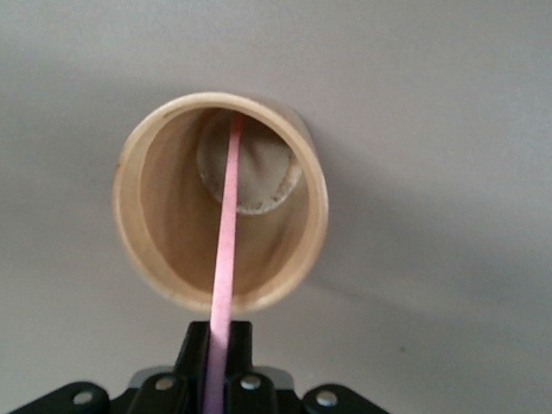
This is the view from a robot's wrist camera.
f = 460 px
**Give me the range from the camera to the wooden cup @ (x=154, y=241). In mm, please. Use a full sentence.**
The distance from the camera to the wooden cup @ (x=154, y=241) is 190 mm.

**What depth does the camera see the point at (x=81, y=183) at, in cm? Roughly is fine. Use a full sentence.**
From where the picture was taken, the point at (x=81, y=183) is about 30 cm away.

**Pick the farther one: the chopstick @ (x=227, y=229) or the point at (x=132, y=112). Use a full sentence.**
Depth comparison of the chopstick @ (x=227, y=229) and the point at (x=132, y=112): the farther is the point at (x=132, y=112).

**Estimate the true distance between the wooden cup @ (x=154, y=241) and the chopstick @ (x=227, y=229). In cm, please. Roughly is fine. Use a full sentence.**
In the real scene, the wooden cup @ (x=154, y=241) and the chopstick @ (x=227, y=229) are separated by 3 cm, point to point.

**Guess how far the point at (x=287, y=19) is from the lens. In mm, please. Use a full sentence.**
Along the camera's viewing axis, the point at (x=287, y=19) is 267 mm out.

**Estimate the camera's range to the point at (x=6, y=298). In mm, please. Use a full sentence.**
The distance between the lens and the point at (x=6, y=298) is 321 mm.

